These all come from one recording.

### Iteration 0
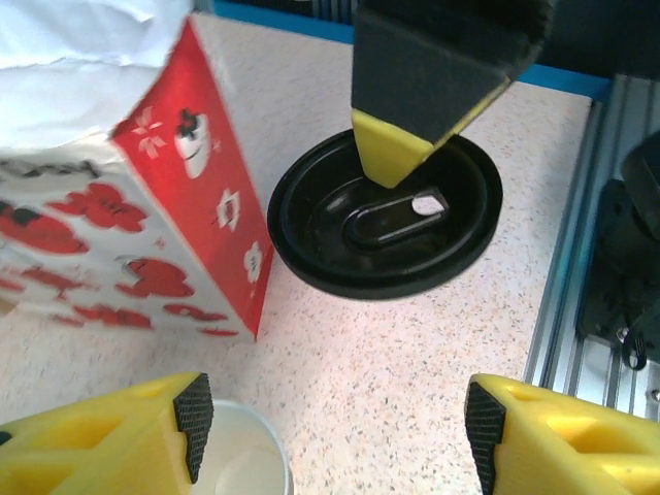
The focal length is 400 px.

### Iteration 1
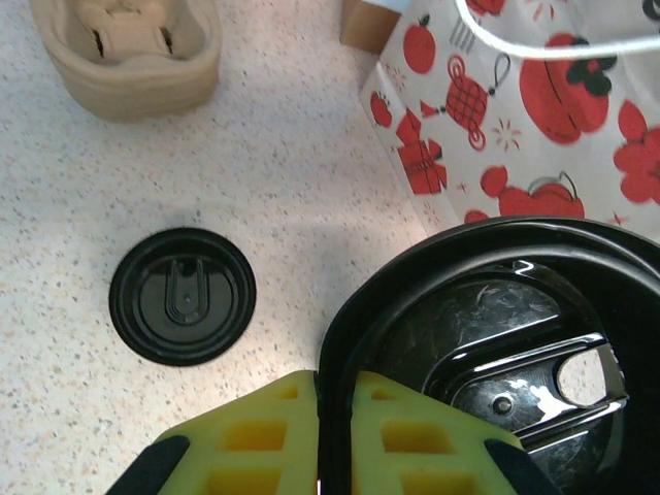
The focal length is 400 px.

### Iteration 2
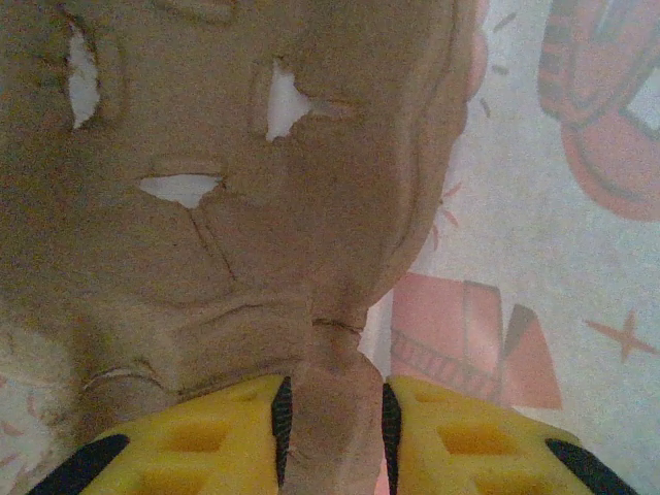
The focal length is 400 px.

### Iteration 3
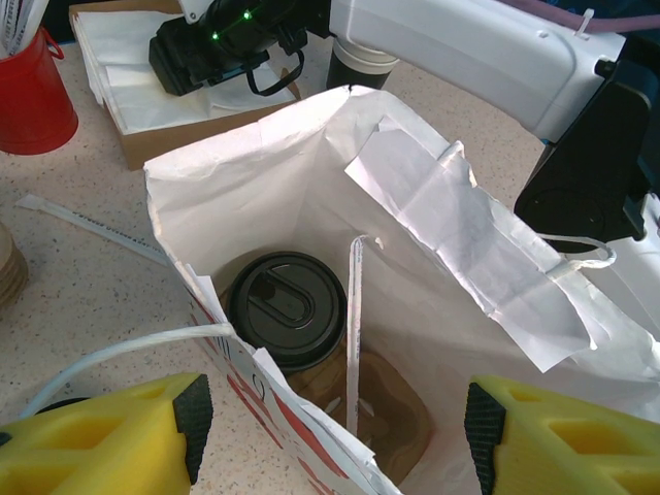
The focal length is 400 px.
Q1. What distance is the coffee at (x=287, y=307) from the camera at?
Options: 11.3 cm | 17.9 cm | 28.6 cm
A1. 28.6 cm

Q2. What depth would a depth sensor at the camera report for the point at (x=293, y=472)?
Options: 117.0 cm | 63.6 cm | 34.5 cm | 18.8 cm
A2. 34.5 cm

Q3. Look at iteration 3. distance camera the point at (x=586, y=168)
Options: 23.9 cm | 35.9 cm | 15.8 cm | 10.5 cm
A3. 23.9 cm

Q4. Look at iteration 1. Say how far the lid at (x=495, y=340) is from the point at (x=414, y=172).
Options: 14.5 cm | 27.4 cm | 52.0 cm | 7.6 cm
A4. 27.4 cm

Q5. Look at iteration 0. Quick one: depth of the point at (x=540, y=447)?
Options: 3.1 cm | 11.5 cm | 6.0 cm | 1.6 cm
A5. 6.0 cm

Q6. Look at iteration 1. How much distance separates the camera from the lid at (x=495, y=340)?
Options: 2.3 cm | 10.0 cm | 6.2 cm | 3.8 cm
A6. 10.0 cm

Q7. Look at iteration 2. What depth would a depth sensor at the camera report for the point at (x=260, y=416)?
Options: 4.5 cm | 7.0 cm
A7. 7.0 cm

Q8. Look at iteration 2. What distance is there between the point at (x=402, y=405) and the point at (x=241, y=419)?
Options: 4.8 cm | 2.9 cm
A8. 2.9 cm

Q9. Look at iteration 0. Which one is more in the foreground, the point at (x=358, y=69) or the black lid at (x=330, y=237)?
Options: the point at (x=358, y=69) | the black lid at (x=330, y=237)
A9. the point at (x=358, y=69)

